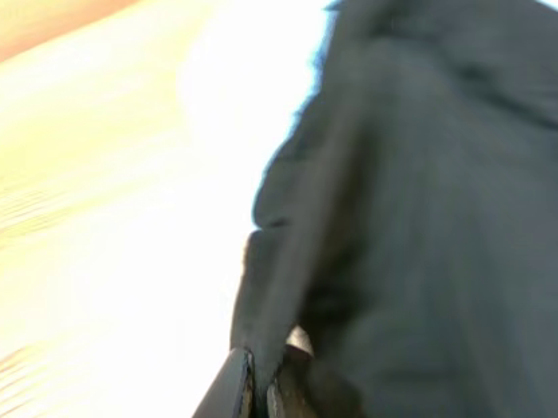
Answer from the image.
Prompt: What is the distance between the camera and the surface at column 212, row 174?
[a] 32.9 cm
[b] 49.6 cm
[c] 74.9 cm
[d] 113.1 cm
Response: [a] 32.9 cm

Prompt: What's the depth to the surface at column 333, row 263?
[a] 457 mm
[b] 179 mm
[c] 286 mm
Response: [c] 286 mm

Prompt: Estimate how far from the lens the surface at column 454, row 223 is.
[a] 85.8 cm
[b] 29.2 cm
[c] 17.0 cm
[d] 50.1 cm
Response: [b] 29.2 cm

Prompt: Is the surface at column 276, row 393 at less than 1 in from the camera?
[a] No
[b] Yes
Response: [a] No

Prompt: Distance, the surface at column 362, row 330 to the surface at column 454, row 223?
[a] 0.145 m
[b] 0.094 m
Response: [b] 0.094 m

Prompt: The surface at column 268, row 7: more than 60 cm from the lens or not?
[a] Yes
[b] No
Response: [b] No

